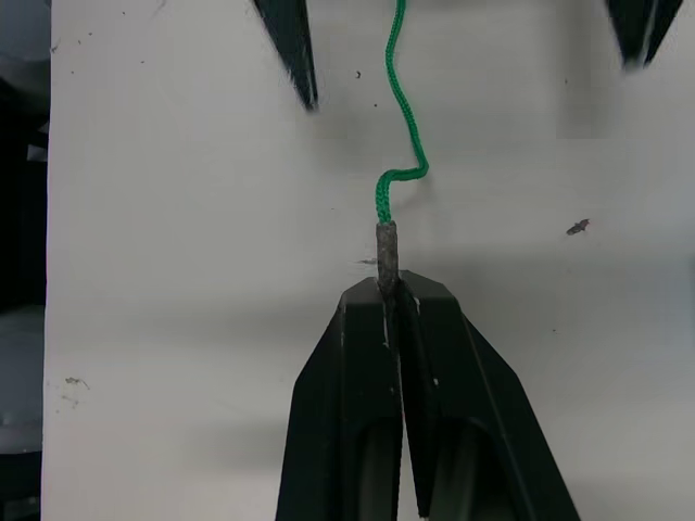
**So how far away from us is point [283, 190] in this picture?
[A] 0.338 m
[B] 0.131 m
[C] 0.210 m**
B

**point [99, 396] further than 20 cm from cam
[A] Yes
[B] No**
B

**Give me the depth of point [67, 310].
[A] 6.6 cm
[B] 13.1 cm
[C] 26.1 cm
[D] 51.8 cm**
B

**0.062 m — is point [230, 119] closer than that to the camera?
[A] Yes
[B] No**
B

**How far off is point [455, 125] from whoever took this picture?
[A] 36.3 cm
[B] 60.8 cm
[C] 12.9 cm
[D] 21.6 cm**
C

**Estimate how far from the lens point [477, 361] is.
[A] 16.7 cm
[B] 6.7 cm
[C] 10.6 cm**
B

